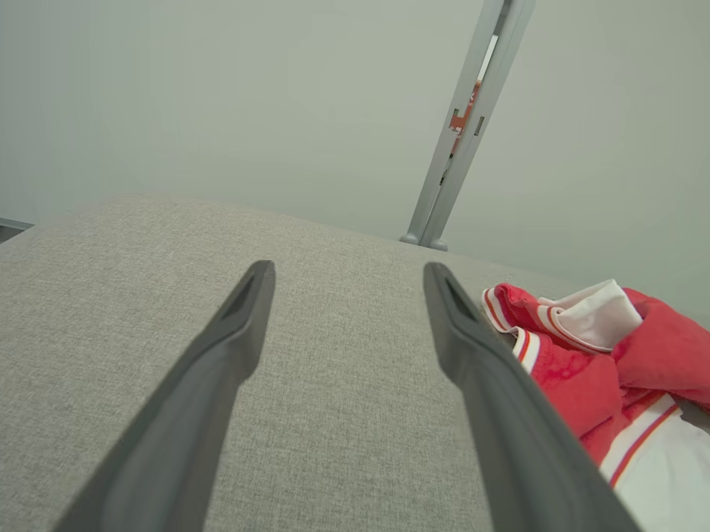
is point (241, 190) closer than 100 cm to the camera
yes
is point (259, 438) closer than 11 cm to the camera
no
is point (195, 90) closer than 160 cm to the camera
yes
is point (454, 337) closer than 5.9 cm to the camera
no
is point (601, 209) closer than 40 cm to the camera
no
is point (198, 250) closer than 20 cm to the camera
no
